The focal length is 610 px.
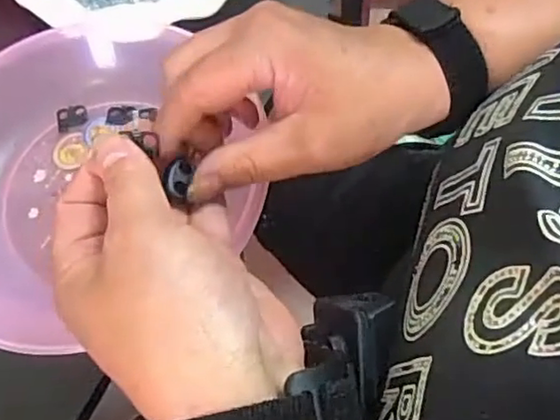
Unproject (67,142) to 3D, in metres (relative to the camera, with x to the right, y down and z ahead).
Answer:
(-0.128, -0.042, 0.376)

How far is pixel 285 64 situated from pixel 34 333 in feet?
0.594

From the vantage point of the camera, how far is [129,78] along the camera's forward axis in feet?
1.220

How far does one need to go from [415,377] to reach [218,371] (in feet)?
0.219

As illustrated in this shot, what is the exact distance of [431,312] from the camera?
0.218m

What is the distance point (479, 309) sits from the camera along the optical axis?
0.195 metres

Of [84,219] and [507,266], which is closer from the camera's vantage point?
[507,266]

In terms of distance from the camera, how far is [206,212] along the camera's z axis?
0.910ft

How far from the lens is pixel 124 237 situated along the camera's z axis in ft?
0.703

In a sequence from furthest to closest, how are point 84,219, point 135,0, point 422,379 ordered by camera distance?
point 135,0
point 84,219
point 422,379

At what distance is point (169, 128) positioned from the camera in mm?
259

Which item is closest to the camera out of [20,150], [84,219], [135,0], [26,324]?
[84,219]

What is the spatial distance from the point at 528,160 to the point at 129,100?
0.258 m

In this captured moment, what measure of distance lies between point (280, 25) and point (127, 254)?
109mm

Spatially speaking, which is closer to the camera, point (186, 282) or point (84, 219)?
point (186, 282)

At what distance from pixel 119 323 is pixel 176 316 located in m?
0.019

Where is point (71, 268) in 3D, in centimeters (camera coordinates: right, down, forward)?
(-7.9, 2.1, 23.8)

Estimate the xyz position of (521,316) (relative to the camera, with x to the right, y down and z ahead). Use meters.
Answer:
(0.072, 0.031, 0.181)

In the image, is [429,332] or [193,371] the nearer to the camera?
[193,371]

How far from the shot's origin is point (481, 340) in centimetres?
18.6

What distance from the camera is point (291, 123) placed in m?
0.257

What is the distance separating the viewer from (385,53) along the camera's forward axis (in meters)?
0.261

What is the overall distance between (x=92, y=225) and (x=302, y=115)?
0.097 m
